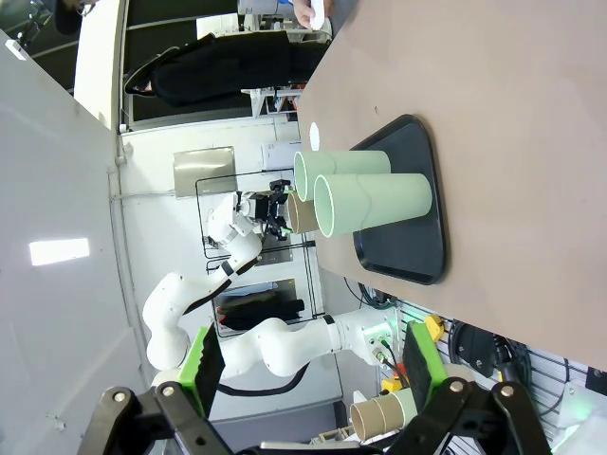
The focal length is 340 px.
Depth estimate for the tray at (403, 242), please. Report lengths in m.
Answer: 0.58
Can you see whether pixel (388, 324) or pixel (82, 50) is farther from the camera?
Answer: pixel (82, 50)
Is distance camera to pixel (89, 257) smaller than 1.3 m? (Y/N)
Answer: N.
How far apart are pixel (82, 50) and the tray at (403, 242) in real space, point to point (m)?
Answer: 4.75
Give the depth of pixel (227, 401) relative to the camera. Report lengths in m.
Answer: 4.15
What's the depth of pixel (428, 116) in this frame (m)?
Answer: 0.45
